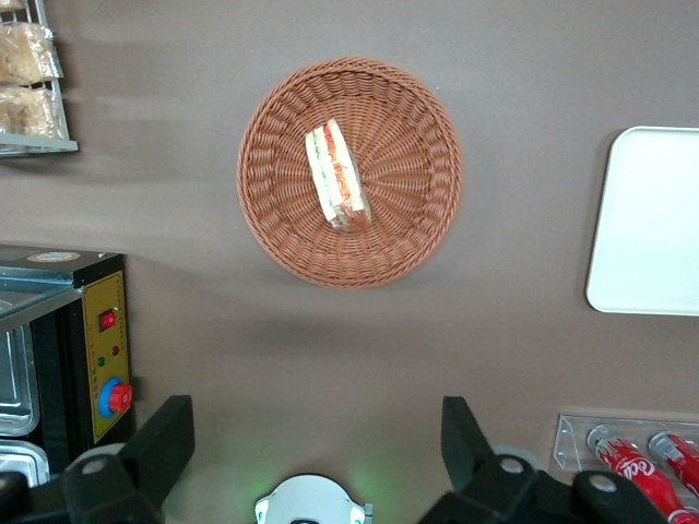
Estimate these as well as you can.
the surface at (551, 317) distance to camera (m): 0.643
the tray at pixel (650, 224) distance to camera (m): 0.605
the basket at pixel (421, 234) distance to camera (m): 0.582
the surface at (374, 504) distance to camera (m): 0.729
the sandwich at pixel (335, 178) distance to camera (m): 0.503
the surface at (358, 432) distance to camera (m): 0.698
